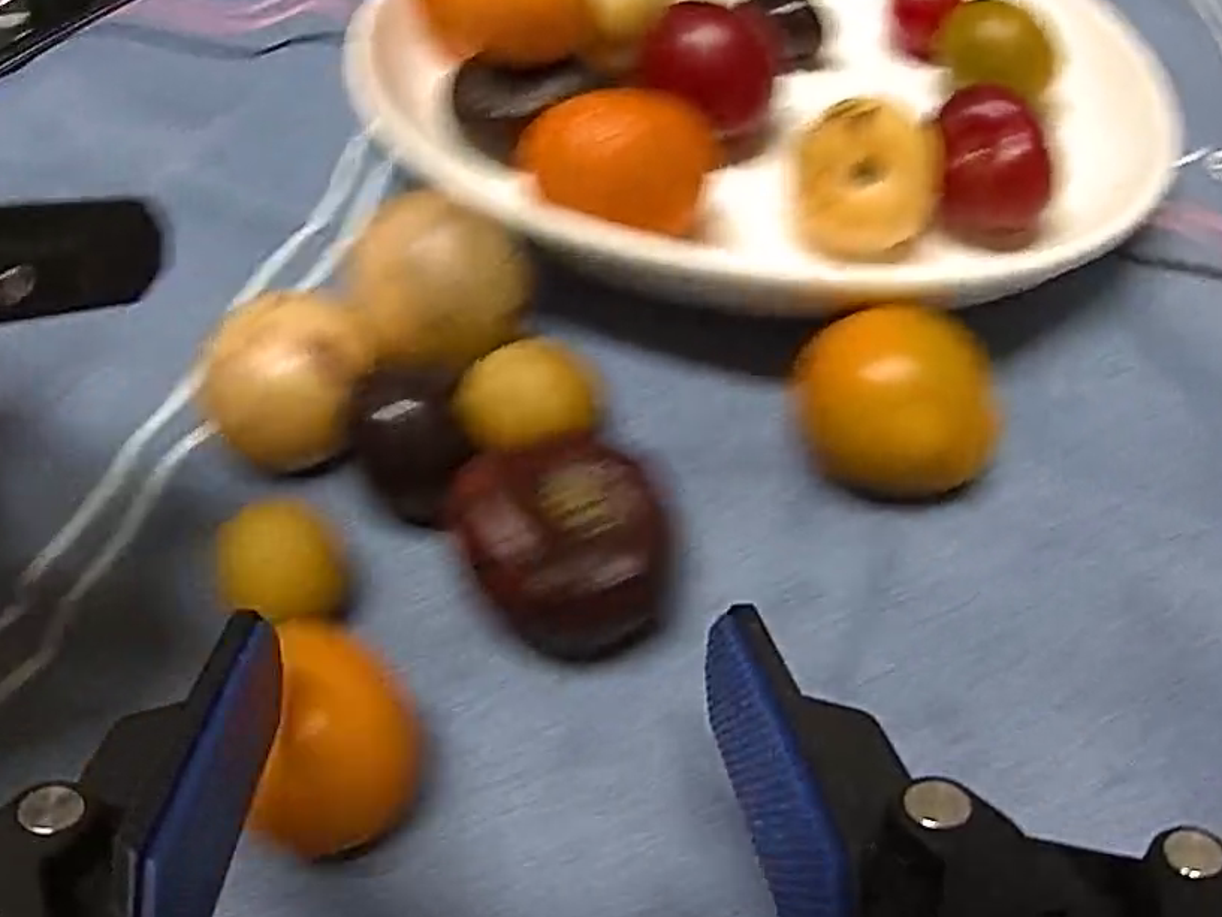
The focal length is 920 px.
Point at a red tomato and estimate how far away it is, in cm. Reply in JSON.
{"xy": [998, 157], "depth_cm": 19.4}
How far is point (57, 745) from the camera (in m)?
0.16
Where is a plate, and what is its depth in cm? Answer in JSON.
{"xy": [1113, 123], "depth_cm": 22.8}
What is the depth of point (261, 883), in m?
0.14
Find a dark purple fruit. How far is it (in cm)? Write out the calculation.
Location: (407, 434)
Opposite edges: (412, 367), (412, 522)
Apparent size = 522 - 367 = 155 px
True size ≈ 3.0 cm
Distance from the camera = focal length · true size / apparent size = 920 · 3.0 / 155 = 17.8 cm
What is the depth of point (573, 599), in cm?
15.0
